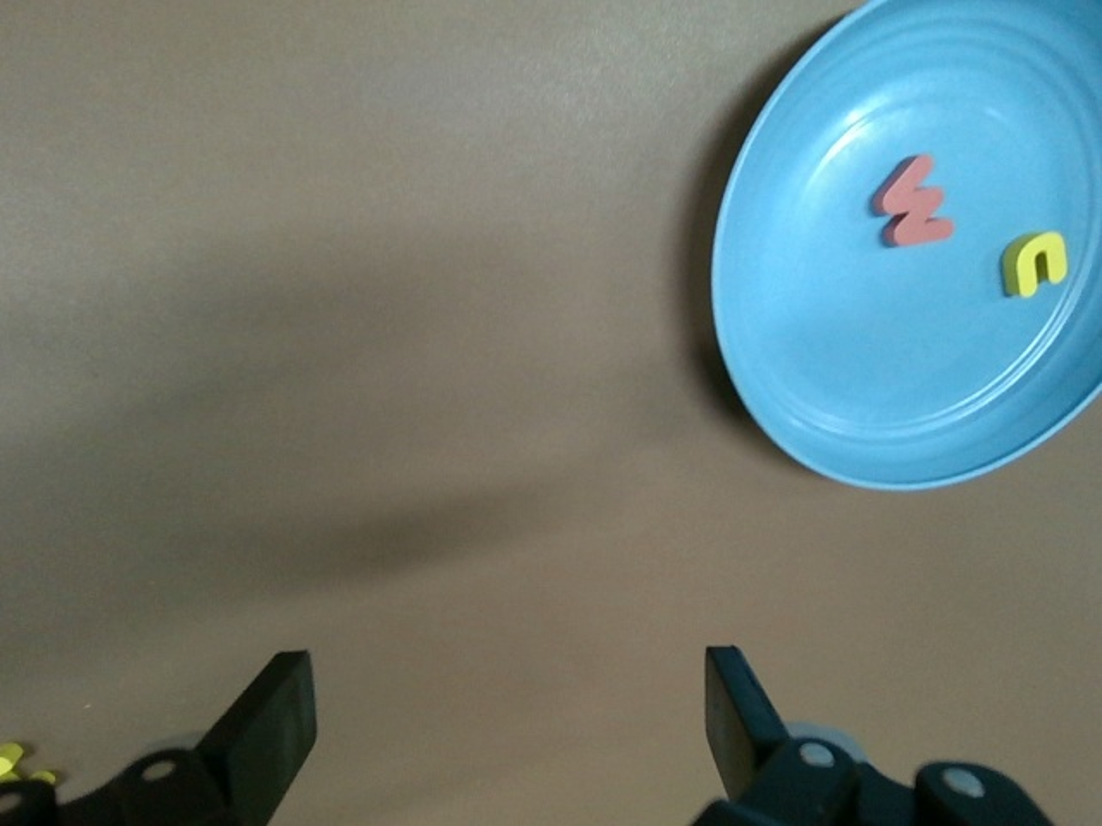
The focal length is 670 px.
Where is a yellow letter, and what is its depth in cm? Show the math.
Position in the image: (1035, 264)
Edge pixels: (1003, 268), (1066, 260)
Apparent size = √((1066 − 1003)² + (268 − 260)²) = 64 px
Physical size ≈ 2.7 cm
Depth = focal length × physical size / apparent size = 670 × 2.7 / 64 = 28.3 cm
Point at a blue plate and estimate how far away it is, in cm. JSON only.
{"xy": [827, 345], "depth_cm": 28.2}
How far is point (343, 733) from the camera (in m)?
0.32
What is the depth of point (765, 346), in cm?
27.4
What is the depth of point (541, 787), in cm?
34.7
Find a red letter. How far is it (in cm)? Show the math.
Position in the image: (915, 203)
Edge pixels: (897, 168), (921, 243)
Apparent size = √((921 − 897)² + (243 − 168)²) = 79 px
Physical size ≈ 3.1 cm
Depth = focal length × physical size / apparent size = 670 × 3.1 / 79 = 26.3 cm
